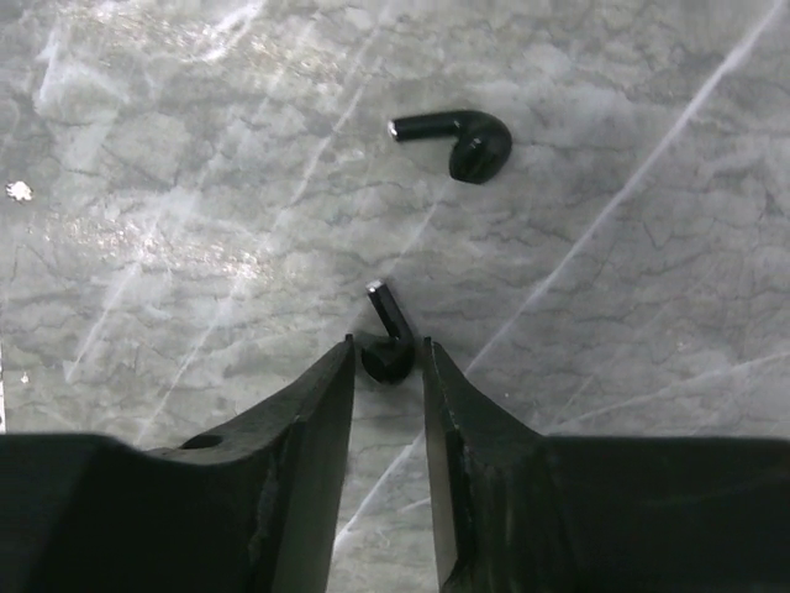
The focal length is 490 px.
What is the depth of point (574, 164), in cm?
13.3
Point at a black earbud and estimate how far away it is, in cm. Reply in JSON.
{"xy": [388, 357], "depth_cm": 14.7}
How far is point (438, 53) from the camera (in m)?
0.12
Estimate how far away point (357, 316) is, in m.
0.15
